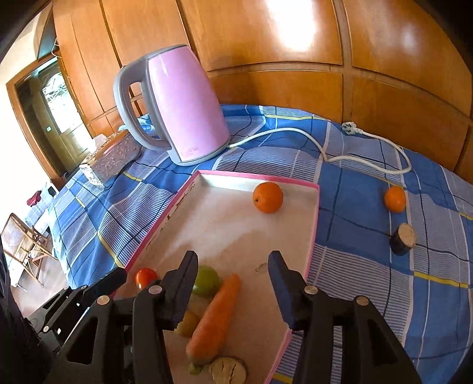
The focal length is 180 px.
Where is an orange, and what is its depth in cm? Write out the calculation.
Location: (268, 196)
Edge pixels: (252, 197), (283, 197)
Size in pixels = 283 - 252 = 31 px
True size ≈ 3.7 cm
Depth = focal length × true size / size in pixels = 180 × 3.7 / 31 = 21.5 cm
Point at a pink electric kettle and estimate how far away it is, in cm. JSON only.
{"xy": [181, 102], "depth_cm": 26.3}
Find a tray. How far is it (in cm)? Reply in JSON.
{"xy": [212, 218], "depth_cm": 24.4}
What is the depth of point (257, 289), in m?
0.168
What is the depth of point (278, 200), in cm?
21.4
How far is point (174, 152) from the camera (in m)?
0.332
